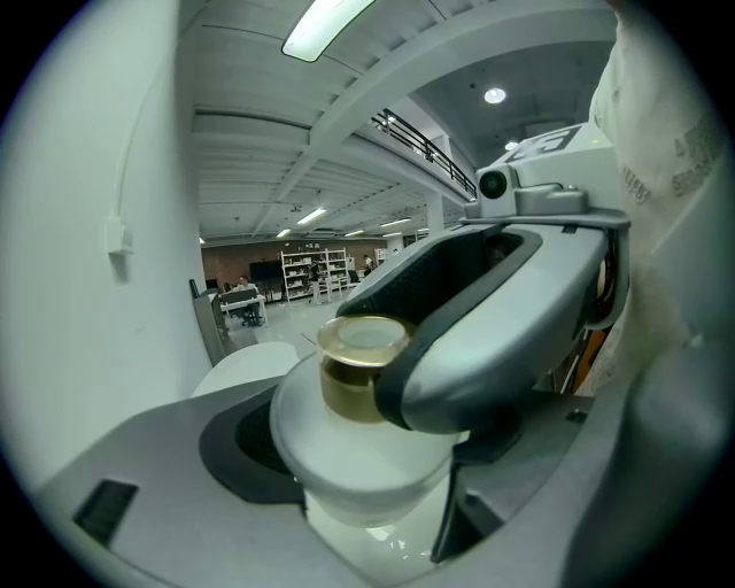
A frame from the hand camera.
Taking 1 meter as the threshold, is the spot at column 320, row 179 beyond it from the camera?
yes
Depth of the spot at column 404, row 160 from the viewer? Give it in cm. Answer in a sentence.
Looking through the camera, the spot at column 404, row 160 is about 211.9 centimeters away.
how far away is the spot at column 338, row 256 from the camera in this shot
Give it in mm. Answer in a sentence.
The depth of the spot at column 338, row 256 is 5209 millimeters.
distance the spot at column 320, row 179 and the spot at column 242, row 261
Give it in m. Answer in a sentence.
A string stretched from the spot at column 320, row 179 to the spot at column 242, row 261 would measure 3.381 meters.
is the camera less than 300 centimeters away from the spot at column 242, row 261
no
